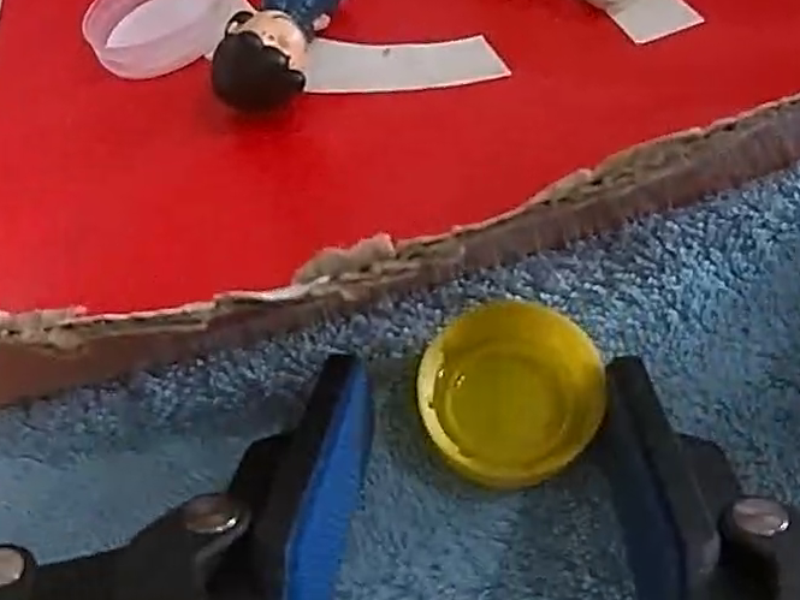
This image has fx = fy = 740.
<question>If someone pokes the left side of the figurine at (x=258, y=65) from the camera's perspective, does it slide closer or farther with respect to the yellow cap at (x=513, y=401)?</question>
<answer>Closer.</answer>
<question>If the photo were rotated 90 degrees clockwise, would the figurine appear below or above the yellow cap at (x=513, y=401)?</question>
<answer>Above.</answer>
